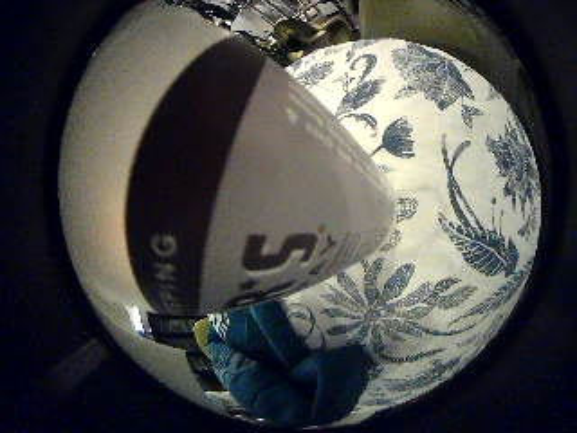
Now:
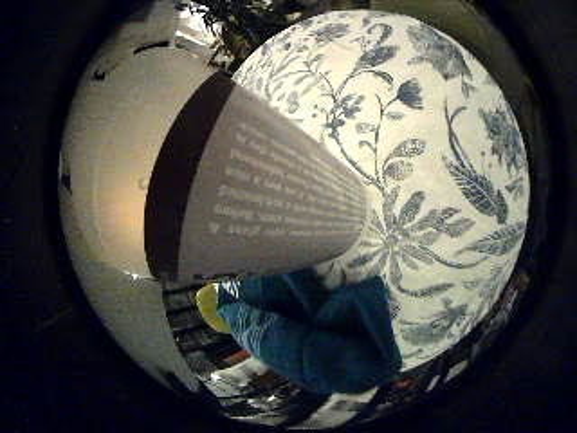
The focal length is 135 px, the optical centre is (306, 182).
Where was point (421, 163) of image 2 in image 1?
[411, 228]
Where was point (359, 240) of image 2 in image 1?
[338, 312]
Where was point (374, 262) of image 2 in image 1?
[354, 332]
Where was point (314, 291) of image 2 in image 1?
[293, 348]
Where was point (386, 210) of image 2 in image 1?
[368, 284]
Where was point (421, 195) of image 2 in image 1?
[409, 268]
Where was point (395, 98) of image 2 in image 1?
[380, 146]
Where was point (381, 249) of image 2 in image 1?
[362, 322]
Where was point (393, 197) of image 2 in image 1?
[377, 270]
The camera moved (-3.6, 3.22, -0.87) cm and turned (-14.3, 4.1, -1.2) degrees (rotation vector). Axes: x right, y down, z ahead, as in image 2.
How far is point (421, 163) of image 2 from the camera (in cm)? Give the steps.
Match in image 1: (411, 228)
Lens distortion: too large to triangulate
Depth by eye ~ 10.1 cm
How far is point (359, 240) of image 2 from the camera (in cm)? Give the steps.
Match in image 1: (338, 312)
Lens distortion: too large to triangulate
Depth by eye ~ 13.1 cm
